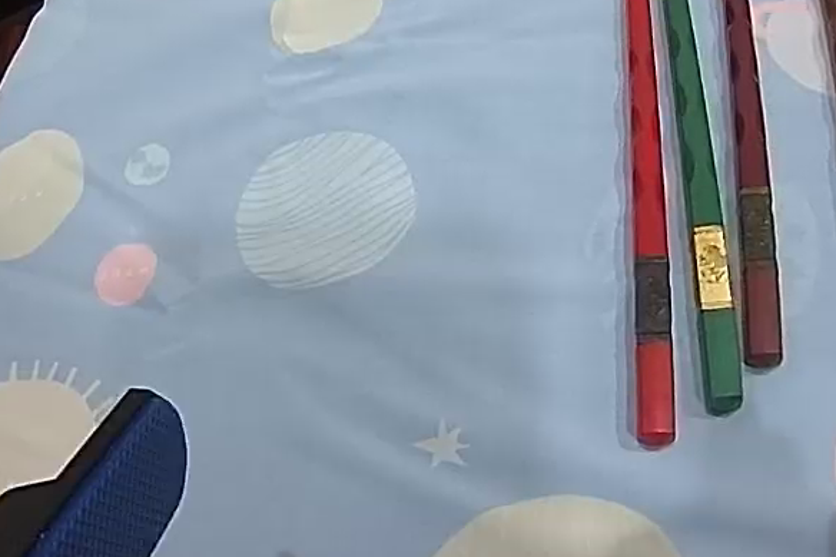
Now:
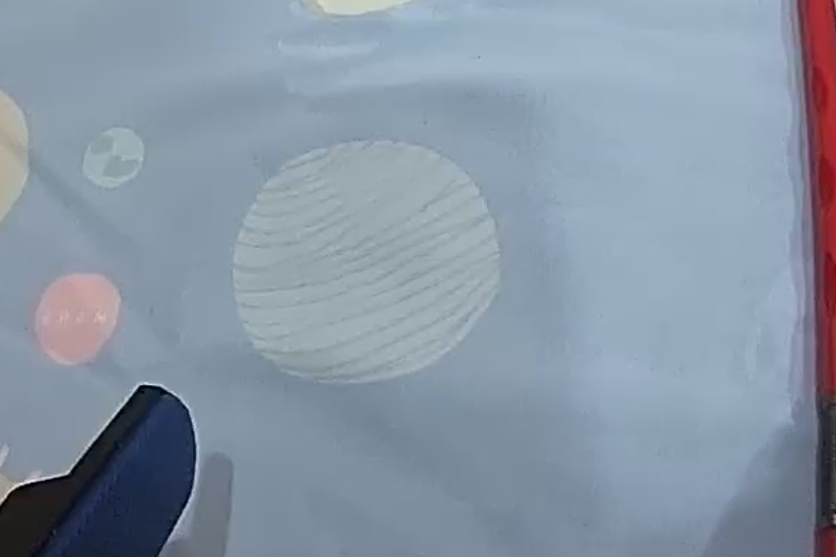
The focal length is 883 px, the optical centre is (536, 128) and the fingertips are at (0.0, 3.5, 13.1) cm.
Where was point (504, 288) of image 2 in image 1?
[419, 217]
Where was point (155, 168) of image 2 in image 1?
[178, 168]
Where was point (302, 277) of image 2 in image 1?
[283, 226]
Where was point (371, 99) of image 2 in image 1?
[328, 106]
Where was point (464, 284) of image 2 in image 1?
[392, 217]
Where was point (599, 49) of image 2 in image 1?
[483, 56]
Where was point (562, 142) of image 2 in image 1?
[459, 120]
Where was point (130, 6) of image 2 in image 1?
[153, 62]
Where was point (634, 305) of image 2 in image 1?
[506, 218]
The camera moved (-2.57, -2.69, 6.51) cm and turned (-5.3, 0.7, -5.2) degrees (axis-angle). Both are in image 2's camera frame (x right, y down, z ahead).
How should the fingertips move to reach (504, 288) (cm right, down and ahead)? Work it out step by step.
In image 1: (419, 217)
Lens distortion: small
Without the rotation = (419, 217) rotated by (5.3, -0.7, 5.2) degrees = (405, 124)
Parallax in y = 124 − 288 = -164 px
Pixels from centre = 124 − 128 = -4 px
Depth = (focal length × move down − pixels from centre × move ahead) ÷ parallax = (883 × (-2.69) − (-4) × 6.51) ÷ (-164) = (-2375.27 − (-26.04)) ÷ (-164) = -2349.23 ÷ (-164) = 14.3 cm
Right of the camera = (x − centre x) × depth ÷ focal length = (504 − 536) × 14.3 ÷ 883 = -0.5 cm
Down from the camera = (y − centre y) × depth ÷ focal length = (288 − 128) × 14.3 ÷ 883 = 2.6 cm
Offset = (right, down, depth) − fingertips = (-0.5, 2.6, 14.3) − (0.0, 3.5, 13.1) = (-0.5, -0.9, 1.2) cm
Between the fingers? maybe
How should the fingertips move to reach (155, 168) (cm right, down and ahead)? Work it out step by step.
In image 1: (178, 168)
Lens distortion: significant, but it mostly cancels in the depth
Without the rotation = (178, 168) rotated by (5.3, -0.7, 5.2) degrees = (166, 53)
Parallax in y = 53 − 168 = -115 px
Pixels from centre = 53 − 128 = -75 px
Depth = (focal length × move down − pixels from centre × move ahead) ÷ parallax = (883 × (-2.69) − (-75) × 6.51) ÷ (-115) = (-2375.27 − (-488.25)) ÷ (-115) = -1887.02 ÷ (-115) = 16.4 cm
Right of the camera ≈ -7.6 cm
Down from the camera ≈ 0.8 cm
Offset = (right, down, depth) − fingertips = (-7.6, 0.8, 16.4) − (0.0, 3.5, 13.1) = (-7.6, -2.7, 3.3) cm
Between the fingers? no
